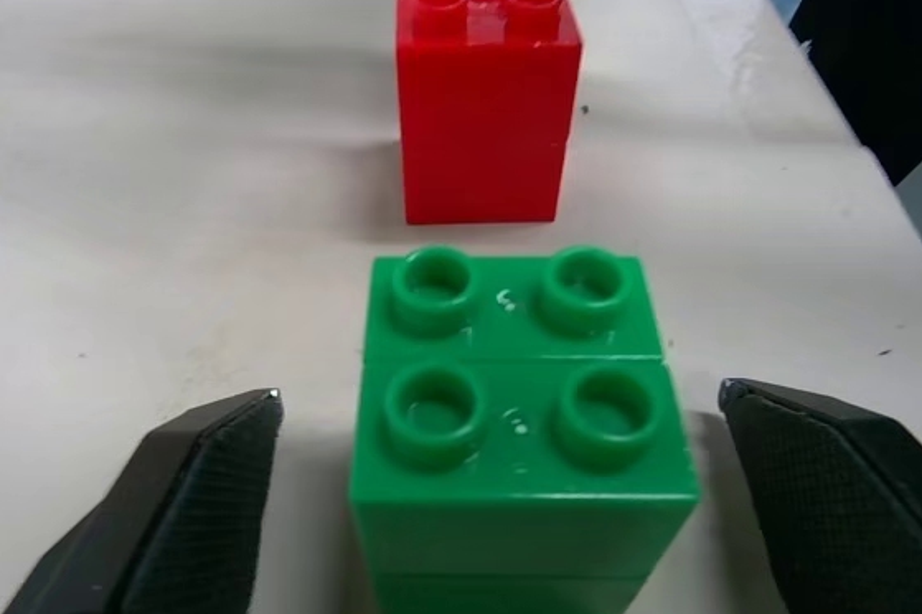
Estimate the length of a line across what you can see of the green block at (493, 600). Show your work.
Actual size ≈ 3.0 cm
Endpoints: (378, 600), (632, 600)
Size in pixels = 632 - 378 = 254 px
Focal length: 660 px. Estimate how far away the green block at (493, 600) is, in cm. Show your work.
Distance from the camera = focal length · actual size / size in pixels = 660 · 3.0 / 254 = 7.8 cm
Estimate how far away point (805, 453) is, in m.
0.078
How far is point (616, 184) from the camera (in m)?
0.140
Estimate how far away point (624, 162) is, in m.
0.145
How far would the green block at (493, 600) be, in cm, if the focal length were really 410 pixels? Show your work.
Distance from the camera = focal length · actual size / size in pixels = 410 · 3.0 / 254 = 4.8 cm
